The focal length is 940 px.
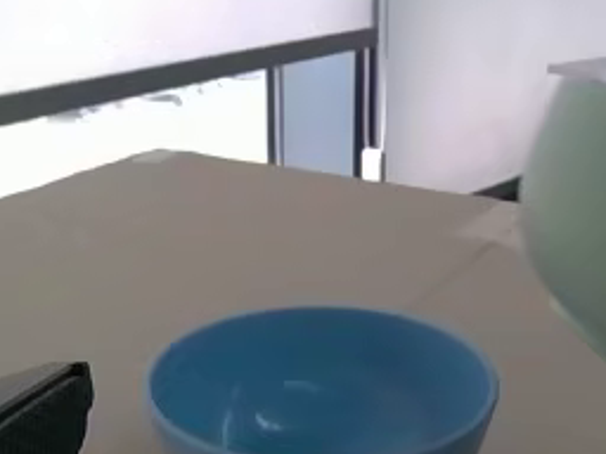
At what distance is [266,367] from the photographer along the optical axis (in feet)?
1.346

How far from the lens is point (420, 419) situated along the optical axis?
0.393m

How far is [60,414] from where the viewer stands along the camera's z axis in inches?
3.67

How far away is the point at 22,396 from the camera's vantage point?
8.7 cm

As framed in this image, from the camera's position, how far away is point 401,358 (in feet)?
1.334

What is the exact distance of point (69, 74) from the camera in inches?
44.47

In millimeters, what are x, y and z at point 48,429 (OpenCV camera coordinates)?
(-25, 20, 90)

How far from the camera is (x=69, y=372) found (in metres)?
0.100

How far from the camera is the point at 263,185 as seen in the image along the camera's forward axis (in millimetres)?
846

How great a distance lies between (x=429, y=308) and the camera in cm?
56.1

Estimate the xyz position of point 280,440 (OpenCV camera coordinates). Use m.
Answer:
(-0.010, 0.093, 0.398)
